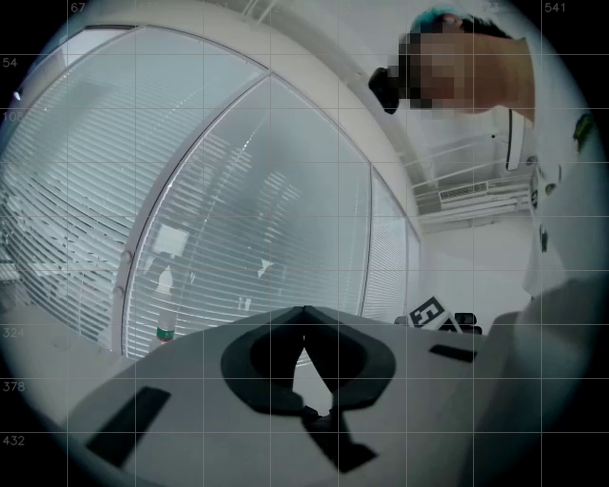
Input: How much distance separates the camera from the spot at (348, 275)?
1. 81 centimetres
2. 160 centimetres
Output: 1. 81 centimetres
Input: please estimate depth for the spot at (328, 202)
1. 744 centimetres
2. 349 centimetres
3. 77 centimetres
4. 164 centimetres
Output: 3. 77 centimetres
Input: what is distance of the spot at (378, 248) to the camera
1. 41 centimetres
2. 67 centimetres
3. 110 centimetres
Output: 3. 110 centimetres
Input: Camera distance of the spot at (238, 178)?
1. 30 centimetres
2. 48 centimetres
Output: 2. 48 centimetres
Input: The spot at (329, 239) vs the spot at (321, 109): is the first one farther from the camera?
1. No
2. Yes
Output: 1. No
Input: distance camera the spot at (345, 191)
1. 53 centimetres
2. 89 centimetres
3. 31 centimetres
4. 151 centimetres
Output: 2. 89 centimetres
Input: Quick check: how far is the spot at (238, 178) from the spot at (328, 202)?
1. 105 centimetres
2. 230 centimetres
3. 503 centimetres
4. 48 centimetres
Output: 4. 48 centimetres
